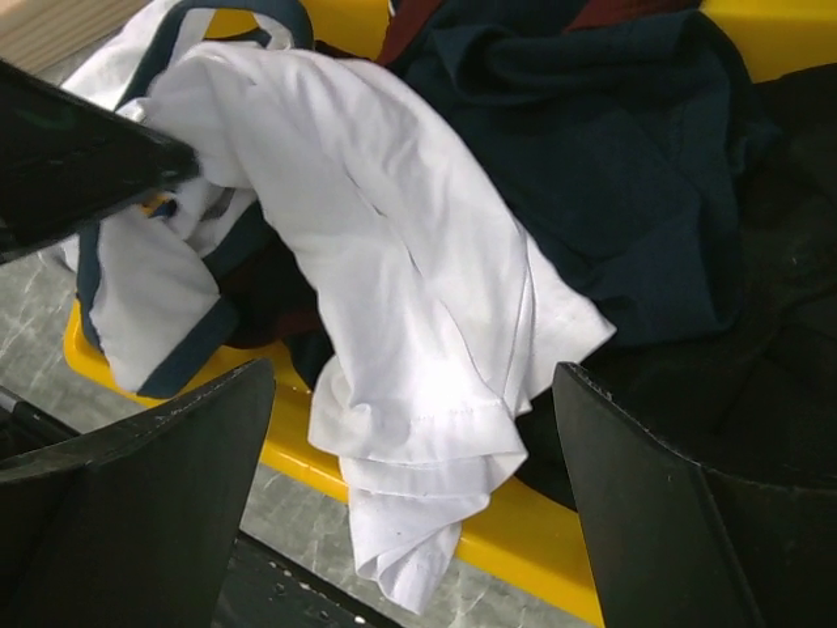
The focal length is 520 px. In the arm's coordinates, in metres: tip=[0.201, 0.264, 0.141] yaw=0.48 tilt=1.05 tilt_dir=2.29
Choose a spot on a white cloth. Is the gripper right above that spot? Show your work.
White cloth: pixel (451, 321)
Where the gripper would land: (488, 376)
Error right in the image ≈ -0.016 m
Error up in the image ≈ 0.024 m
Image right, in the arm's axes = (cos(yaw), sin(yaw)) = (cos(0.48), sin(0.48)) = (0.887, 0.462)
Image up, in the arm's axes = (-sin(yaw), cos(yaw)) = (-0.462, 0.887)
Move = error right × image right + error up × image up = -0.016 × (0.887, 0.462) + 0.024 × (-0.462, 0.887) = (-0.025, 0.014) m
New position = tip + move = (0.201, 0.264) + (-0.025, 0.014) = (0.176, 0.278) m
Distance to move = √((-0.025)² + 0.014²) = 0.029 m
Lined up (within 0.02 m)? 0.029 ≥ 0.02, so no
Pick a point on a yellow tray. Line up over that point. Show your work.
Yellow tray: pixel (527, 542)
Where the gripper would land: (488, 376)
Error right in the image ≈ 0.015 m
Error up in the image ≈ -0.068 m
Image right, in the arm's axes = (cos(yaw), sin(yaw)) = (cos(0.48), sin(0.48)) = (0.887, 0.462)
Image up, in the arm's axes = (-sin(yaw), cos(yaw)) = (-0.462, 0.887)
Move = error right × image right + error up × image up = 0.015 × (0.887, 0.462) + (-0.068) × (-0.462, 0.887) = (0.045, -0.053) m
New position = tip + move = (0.201, 0.264) + (0.045, -0.053) = (0.246, 0.211) m
Distance to move = √(0.045² + (-0.053)²) = 0.070 m
Lined up already (within 0.02 m)? 0.070 ≥ 0.02, so no
